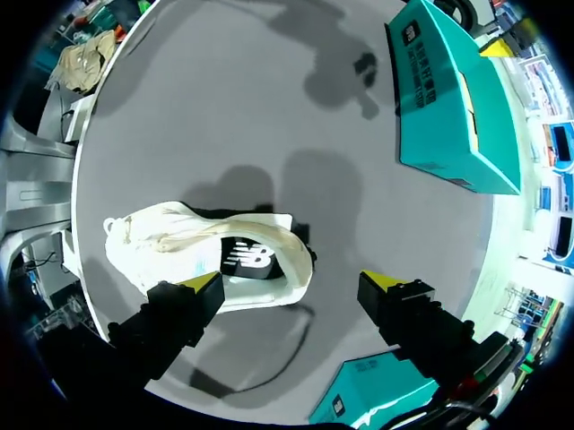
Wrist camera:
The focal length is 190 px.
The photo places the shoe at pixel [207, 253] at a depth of 0.153 m.
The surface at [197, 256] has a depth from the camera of 0.148 m.
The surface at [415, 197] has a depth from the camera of 0.274 m.
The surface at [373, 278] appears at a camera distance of 0.090 m.
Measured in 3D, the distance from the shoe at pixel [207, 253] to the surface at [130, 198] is 0.200 m.
